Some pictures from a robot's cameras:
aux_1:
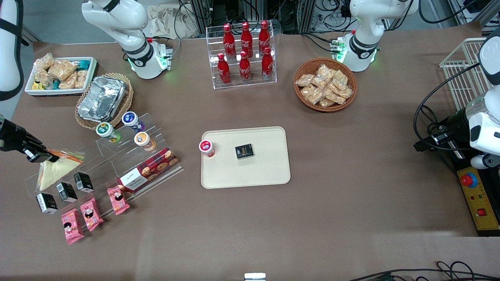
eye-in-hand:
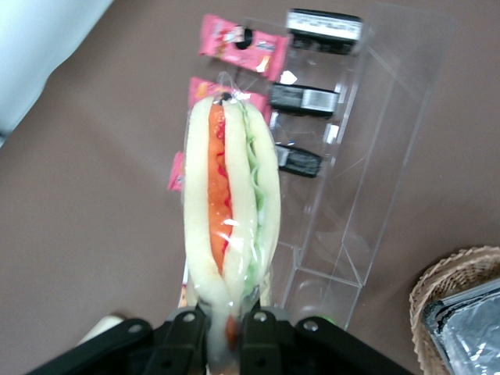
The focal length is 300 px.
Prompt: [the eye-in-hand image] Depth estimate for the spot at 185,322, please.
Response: 106 millimeters

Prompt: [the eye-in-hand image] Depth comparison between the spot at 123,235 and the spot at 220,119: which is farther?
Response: the spot at 123,235

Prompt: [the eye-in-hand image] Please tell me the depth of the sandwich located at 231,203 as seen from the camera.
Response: 131 millimeters

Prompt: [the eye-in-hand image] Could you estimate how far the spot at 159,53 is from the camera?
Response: 487 millimeters

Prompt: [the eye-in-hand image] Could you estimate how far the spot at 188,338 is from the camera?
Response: 96 millimeters

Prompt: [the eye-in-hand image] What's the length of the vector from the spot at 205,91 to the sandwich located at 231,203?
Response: 320 millimeters

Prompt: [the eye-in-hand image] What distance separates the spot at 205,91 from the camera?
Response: 414 millimeters

